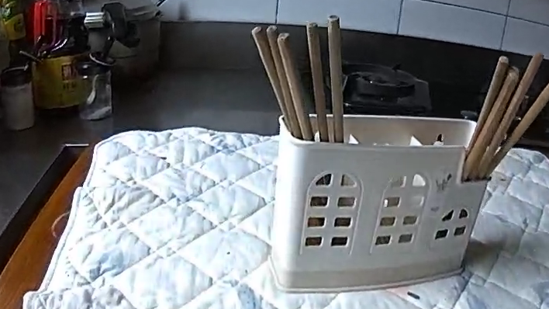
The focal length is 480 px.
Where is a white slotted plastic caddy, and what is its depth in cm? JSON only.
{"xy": [380, 210], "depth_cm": 39.2}
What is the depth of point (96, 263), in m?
0.417
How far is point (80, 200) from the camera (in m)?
0.500
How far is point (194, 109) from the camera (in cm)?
87.4
